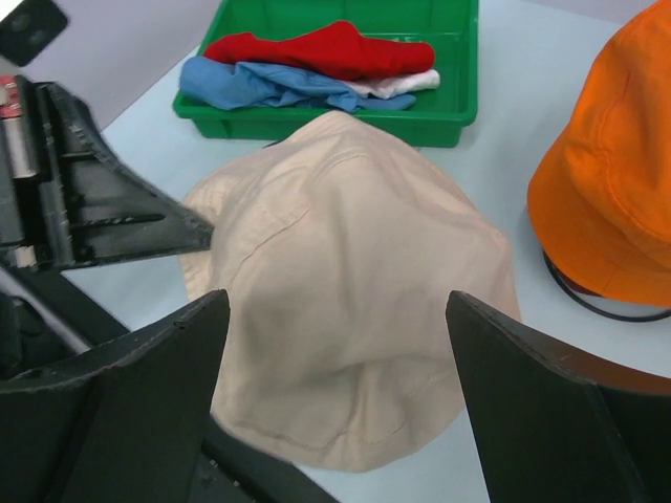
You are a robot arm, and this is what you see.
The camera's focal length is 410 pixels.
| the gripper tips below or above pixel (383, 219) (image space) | Below. |
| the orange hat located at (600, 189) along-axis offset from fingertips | 10.7 cm. |
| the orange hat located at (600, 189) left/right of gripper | Right. |
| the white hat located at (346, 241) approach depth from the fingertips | 2.7 cm. |
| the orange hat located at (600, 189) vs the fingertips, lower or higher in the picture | Higher. |
